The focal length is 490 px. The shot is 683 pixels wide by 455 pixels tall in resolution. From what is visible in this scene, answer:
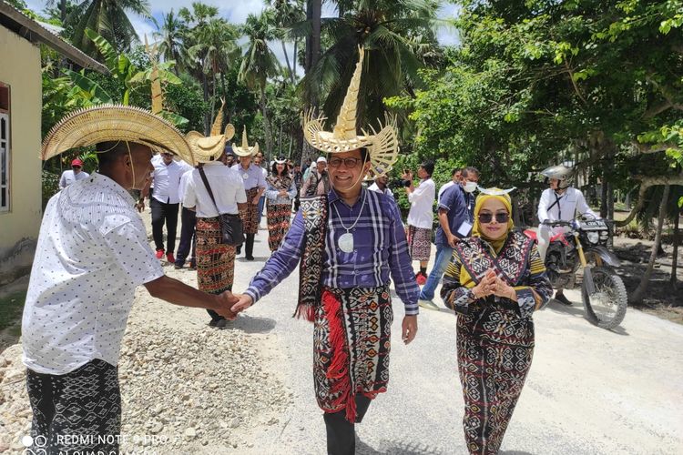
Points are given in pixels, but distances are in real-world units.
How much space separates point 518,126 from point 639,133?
2.00 meters

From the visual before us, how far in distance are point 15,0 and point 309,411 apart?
17.7 meters

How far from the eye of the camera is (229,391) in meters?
3.77

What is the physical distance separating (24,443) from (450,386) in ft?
10.3

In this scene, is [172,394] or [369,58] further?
[369,58]

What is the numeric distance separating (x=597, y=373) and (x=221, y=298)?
3.89 m

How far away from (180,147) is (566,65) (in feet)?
22.1

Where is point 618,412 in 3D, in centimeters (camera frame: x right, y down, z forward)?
(222, 149, 395)

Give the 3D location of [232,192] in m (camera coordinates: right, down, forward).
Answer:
(-1.30, -0.42, 5.88)

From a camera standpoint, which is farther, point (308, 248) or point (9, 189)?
point (9, 189)

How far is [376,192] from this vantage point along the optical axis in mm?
2879

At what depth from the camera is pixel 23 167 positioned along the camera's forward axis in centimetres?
787

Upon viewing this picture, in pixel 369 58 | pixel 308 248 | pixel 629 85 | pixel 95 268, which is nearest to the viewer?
pixel 95 268

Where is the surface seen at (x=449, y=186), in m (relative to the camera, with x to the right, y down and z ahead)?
(1.47, -0.56, 6.68)

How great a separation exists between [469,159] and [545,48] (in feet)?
7.46

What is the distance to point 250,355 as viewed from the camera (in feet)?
14.9

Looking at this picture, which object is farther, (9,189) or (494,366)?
(9,189)

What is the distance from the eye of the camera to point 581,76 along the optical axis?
686cm

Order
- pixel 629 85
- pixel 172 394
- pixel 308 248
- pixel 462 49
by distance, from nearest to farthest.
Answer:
pixel 308 248, pixel 172 394, pixel 629 85, pixel 462 49

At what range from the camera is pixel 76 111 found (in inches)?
82.4

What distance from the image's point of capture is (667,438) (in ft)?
11.8

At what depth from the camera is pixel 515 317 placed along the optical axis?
276 centimetres

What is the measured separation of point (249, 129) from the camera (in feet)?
162
